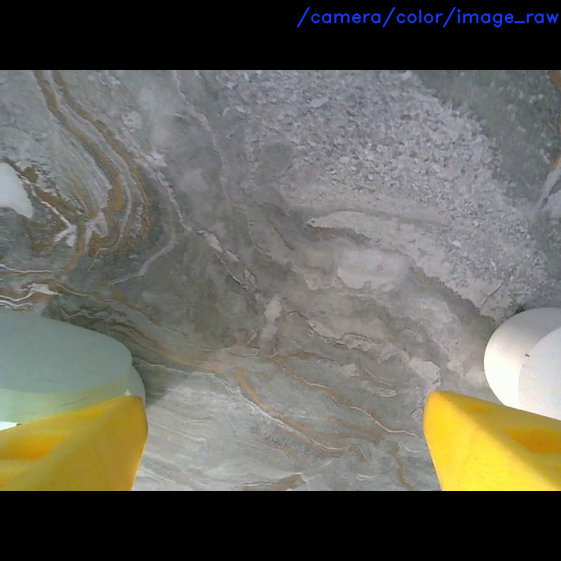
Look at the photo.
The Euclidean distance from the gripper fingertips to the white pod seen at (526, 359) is 3 in.
